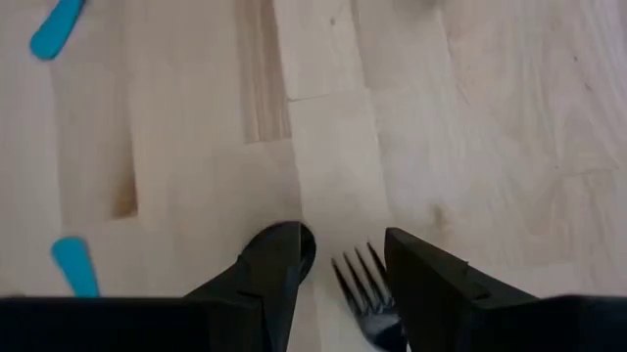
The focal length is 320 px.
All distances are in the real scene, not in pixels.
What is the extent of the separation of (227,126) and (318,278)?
3.87 inches

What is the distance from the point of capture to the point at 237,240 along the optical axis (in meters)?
0.175

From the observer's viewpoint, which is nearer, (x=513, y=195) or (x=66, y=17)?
(x=513, y=195)

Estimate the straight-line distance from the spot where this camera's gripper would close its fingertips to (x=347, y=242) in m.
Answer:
0.065

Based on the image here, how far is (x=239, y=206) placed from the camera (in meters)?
0.176

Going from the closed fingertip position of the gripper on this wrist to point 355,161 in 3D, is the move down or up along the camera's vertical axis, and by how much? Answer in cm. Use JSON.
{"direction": "up", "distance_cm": 2.7}

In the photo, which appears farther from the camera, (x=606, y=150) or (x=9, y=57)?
(x=9, y=57)

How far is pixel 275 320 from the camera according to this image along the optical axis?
0.218 ft

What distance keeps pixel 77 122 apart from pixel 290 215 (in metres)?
0.138

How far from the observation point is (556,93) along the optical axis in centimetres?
17.1

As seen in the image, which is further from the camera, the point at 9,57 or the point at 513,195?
the point at 9,57

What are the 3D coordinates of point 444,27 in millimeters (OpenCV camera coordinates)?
(72, -84, 177)

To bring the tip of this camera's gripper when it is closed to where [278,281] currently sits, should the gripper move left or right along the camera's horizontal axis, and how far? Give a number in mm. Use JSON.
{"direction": "left", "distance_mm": 18}

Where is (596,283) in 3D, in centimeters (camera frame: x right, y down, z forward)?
(14.5, 5.5, 16.3)

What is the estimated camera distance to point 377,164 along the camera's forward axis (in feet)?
0.570

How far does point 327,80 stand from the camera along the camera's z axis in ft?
0.586

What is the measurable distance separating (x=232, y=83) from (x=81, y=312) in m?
0.163

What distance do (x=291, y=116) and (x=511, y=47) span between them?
0.128 metres

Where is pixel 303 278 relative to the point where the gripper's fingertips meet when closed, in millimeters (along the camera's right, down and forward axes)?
(-17, 36, 61)

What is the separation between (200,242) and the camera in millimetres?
176

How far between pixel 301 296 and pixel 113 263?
10.8 centimetres

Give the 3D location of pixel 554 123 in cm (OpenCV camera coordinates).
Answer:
(12.9, -2.9, 17.0)

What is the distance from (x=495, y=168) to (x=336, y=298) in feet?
0.362

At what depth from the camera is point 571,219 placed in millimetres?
166

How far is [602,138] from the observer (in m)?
0.168
